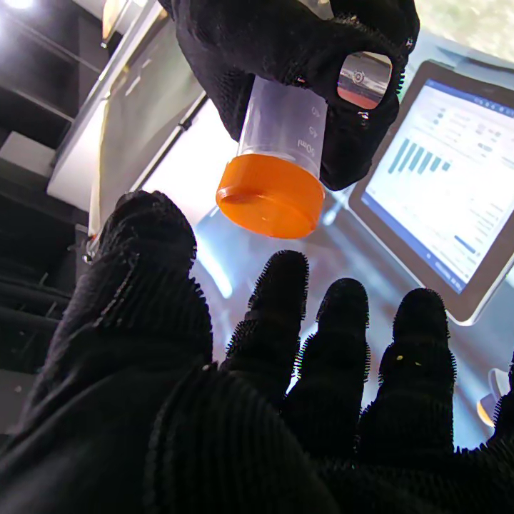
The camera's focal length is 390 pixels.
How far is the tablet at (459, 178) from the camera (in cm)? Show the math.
True span ≈ 37.7 cm
Edges: (405, 267), (513, 91)
Apparent span = √((513 - 405)² + (267 - 91)²) = 206 px
Distance from the camera = focal length × true span / apparent span = 390 × 37.7 / 206 = 71.4 cm
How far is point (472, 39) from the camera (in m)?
0.622
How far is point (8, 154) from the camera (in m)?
3.254
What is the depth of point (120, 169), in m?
1.588
